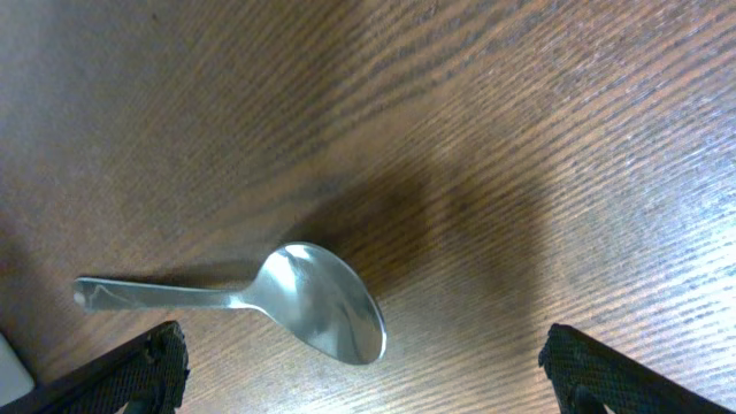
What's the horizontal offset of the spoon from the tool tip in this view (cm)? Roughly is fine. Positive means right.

-2

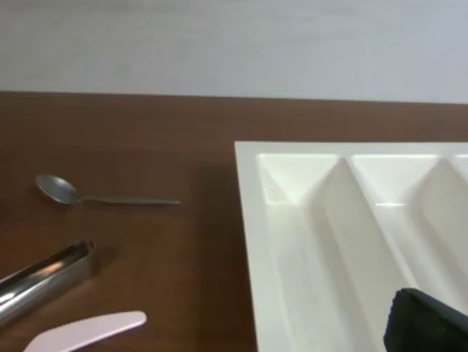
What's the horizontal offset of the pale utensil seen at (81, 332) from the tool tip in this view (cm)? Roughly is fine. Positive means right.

-6

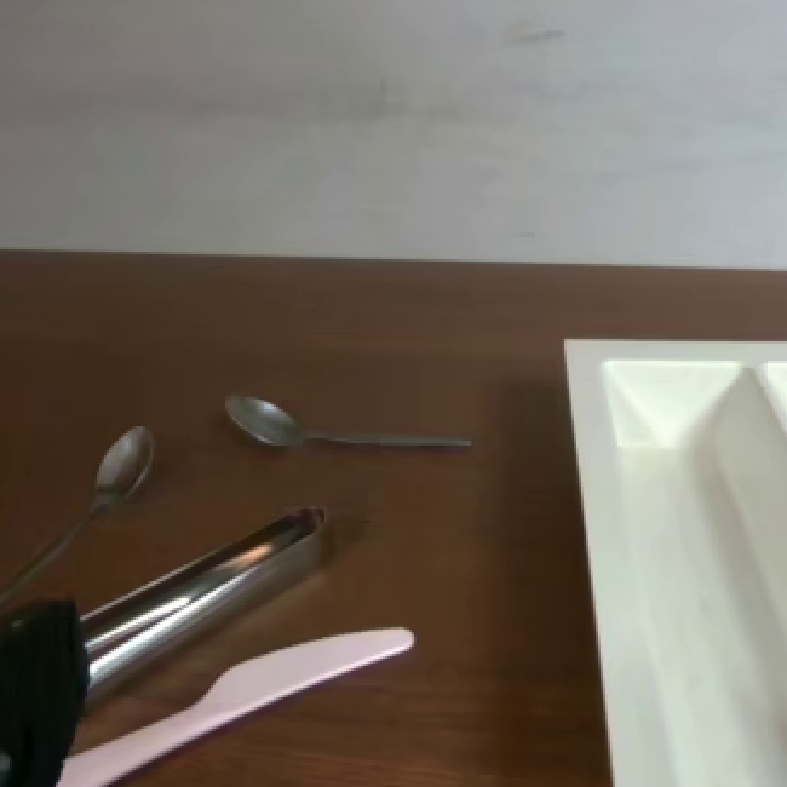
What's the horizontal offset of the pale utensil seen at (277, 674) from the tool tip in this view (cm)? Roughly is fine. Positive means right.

-7

